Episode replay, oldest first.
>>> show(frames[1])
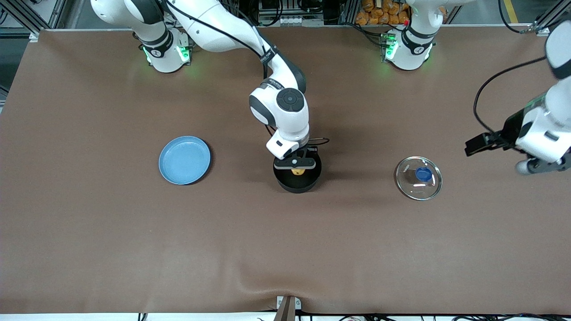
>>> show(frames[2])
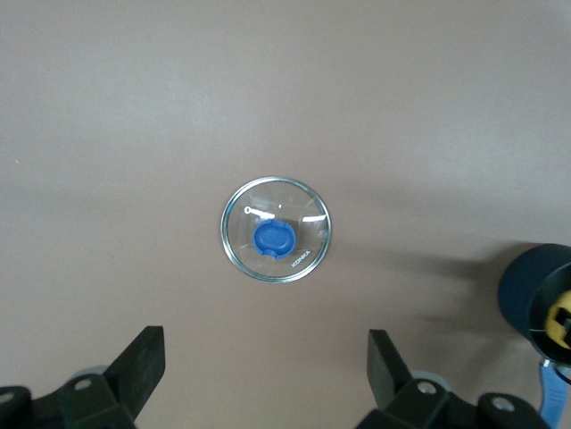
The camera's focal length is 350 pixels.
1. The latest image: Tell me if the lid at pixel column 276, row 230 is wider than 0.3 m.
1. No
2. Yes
1.
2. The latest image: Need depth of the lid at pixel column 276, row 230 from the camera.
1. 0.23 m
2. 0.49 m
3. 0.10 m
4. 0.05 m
2.
